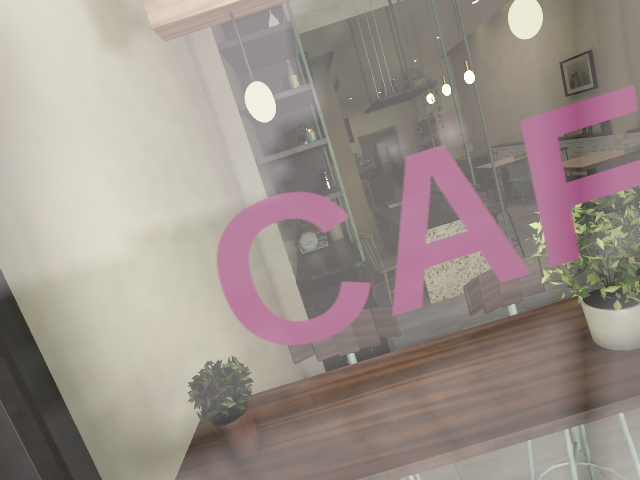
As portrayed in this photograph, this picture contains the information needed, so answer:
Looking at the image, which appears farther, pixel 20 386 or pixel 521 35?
pixel 521 35

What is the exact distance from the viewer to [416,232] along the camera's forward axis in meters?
0.584

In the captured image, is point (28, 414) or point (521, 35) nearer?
point (28, 414)

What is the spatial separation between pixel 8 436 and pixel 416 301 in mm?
614

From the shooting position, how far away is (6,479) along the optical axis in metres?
0.561

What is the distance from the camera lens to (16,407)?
0.560 meters

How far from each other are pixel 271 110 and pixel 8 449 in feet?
2.856

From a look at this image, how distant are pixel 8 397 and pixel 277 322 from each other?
389mm

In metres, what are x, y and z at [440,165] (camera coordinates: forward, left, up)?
(0.567, -0.174, 0.108)

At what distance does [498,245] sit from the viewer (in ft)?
1.941

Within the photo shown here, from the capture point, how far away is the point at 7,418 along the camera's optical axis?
1.787ft

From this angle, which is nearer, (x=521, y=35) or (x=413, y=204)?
(x=413, y=204)

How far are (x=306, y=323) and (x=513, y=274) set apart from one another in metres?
0.326

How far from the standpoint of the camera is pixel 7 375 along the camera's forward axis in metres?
0.562

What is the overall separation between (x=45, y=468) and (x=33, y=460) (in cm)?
2.6

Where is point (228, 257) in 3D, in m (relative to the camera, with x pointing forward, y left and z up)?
(0.580, 0.135, -0.026)

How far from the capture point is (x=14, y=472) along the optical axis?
56.0cm

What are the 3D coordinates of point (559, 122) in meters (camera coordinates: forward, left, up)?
(0.562, -0.343, 0.168)

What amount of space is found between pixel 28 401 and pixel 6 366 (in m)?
0.063

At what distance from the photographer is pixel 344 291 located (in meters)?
0.596

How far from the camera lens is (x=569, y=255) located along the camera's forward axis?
0.599m
